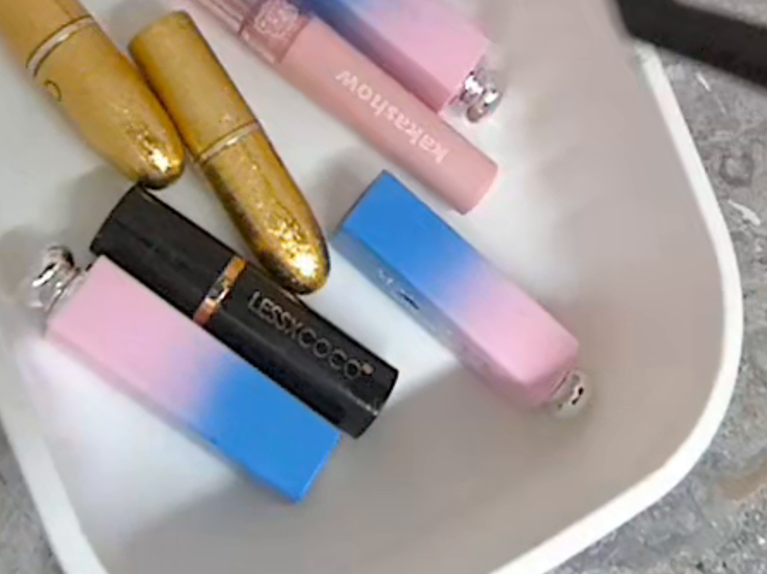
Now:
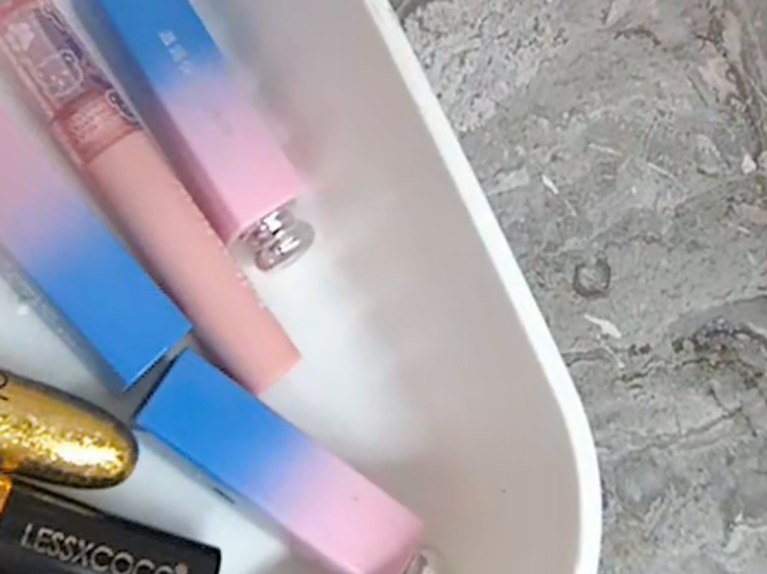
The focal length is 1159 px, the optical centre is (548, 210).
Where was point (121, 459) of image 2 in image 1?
[319, 268]
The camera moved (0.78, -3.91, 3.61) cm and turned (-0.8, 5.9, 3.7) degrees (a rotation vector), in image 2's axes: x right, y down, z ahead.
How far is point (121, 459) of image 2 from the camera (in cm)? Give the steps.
Match in image 1: (319, 268)
Lens distortion: small, but non-square pixels can throw off triangulation
Depth by eye ≈ 24.9 cm
